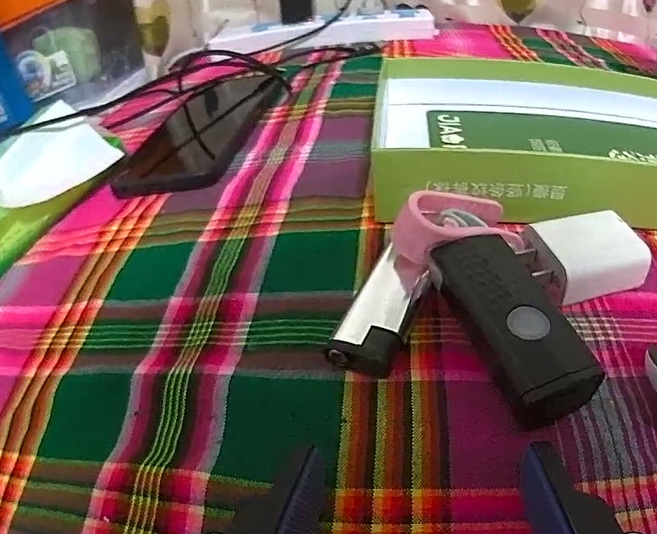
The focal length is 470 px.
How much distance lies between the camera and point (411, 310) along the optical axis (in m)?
0.151

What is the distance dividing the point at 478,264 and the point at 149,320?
0.414 feet

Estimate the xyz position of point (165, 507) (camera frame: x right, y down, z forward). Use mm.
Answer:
(-50, 66, 116)

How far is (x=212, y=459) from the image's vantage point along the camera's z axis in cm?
12.7

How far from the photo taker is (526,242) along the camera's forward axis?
164mm

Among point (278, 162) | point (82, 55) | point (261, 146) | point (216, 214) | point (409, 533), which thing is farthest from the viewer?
point (82, 55)

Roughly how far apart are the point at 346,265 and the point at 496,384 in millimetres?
80

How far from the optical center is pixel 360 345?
0.460 feet

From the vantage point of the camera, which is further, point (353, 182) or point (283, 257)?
point (353, 182)

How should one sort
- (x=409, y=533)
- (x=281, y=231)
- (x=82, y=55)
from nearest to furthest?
(x=409, y=533), (x=281, y=231), (x=82, y=55)

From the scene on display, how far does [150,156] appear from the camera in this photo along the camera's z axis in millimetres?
281

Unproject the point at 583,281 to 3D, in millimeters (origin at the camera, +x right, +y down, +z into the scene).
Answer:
(86, 3, 143)

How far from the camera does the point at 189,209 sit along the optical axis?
237mm

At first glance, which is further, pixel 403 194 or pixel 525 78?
pixel 525 78

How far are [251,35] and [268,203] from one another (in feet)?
1.152

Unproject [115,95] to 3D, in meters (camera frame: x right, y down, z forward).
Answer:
(-0.257, -0.206, 0.492)

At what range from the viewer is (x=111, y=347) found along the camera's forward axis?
169 millimetres

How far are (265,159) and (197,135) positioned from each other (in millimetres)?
60

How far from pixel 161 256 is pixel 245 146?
108 mm

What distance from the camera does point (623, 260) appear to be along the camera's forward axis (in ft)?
0.468

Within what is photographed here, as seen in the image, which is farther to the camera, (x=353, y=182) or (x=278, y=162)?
(x=278, y=162)

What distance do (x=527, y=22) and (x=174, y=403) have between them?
618 millimetres

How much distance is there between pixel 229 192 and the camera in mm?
243
